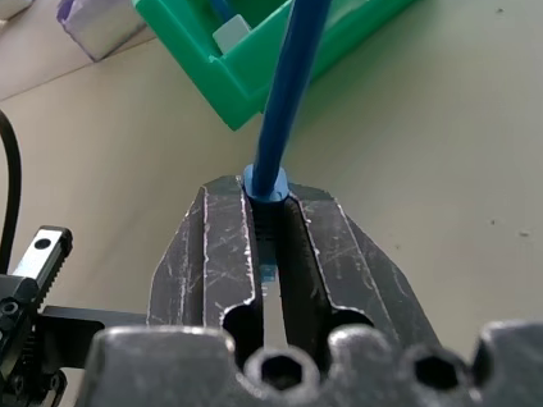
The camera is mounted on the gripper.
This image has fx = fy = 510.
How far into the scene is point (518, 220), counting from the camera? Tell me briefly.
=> Roughly 0.155 metres.
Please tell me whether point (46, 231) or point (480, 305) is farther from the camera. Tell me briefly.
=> I think point (46, 231).
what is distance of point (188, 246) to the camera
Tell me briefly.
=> About 0.073 metres from the camera.
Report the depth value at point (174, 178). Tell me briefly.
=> That's 0.254 metres.
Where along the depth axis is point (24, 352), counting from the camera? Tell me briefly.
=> About 0.155 metres from the camera.
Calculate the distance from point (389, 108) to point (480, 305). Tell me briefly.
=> About 0.086 metres apart.
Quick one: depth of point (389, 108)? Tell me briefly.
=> Roughly 0.202 metres.
